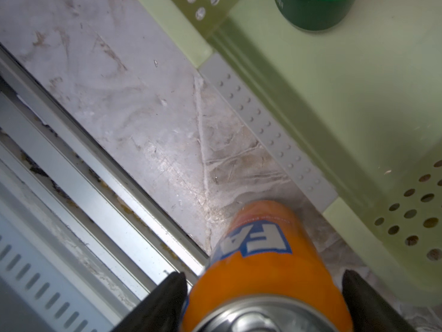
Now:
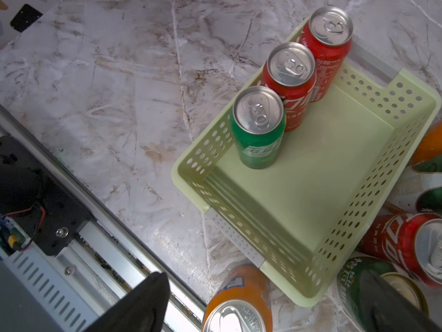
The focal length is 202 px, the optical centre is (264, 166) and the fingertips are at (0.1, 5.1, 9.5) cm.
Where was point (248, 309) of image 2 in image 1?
[309, 328]
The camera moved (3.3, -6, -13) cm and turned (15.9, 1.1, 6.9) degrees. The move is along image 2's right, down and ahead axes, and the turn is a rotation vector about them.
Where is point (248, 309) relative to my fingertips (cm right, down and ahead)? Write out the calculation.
In image 1: (309, 328)
Lens distortion: small
With the camera's turn undone = (309, 328) rotated by (-15.9, -1.1, -6.9) degrees = (349, 439)
Parallax in y = 439 - 309 = 130 px
Pixels from centre = 439 - 166 = 273 px
Depth = (focal length * move down - pixels from centre * move ahead) / parallax = (202 * (-6) - 273 * (-13)) / 130 = (-1212 - (-3549)) / 130 = 2337 / 130 = 18.0 cm
Right of the camera ≈ -1.4 cm
Down from the camera ≈ 11.9 cm
From the fingertips = (right, down, depth) - fingertips = (-1.4, 11.9, 18.0) - (0.1, 5.1, 9.5) = (-1.5, 6.8, 8.5) cm
Would closing now pinch that exact spot? no
